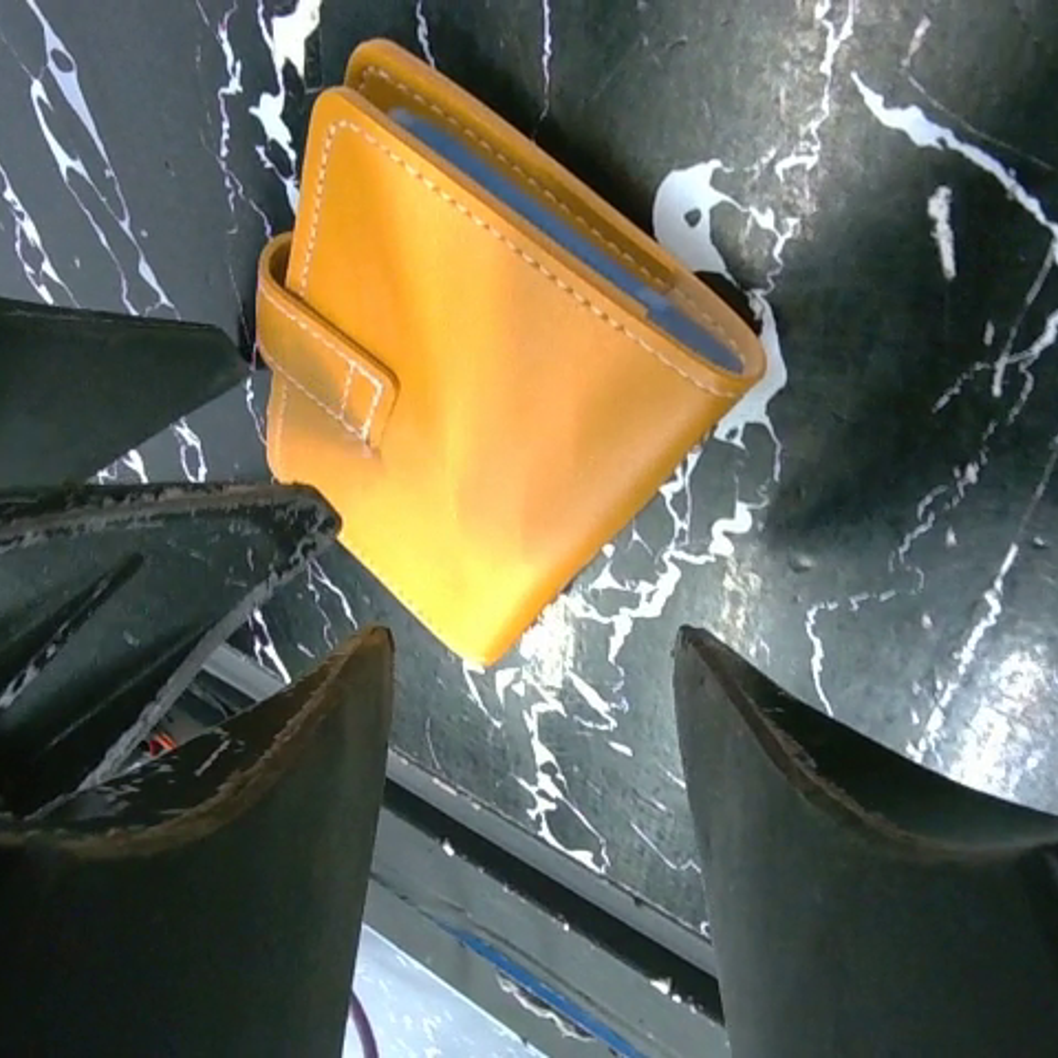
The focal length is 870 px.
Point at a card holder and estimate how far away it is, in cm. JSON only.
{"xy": [501, 364], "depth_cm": 13.7}
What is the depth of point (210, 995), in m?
0.067
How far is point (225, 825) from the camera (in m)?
0.069
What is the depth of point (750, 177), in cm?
11.7
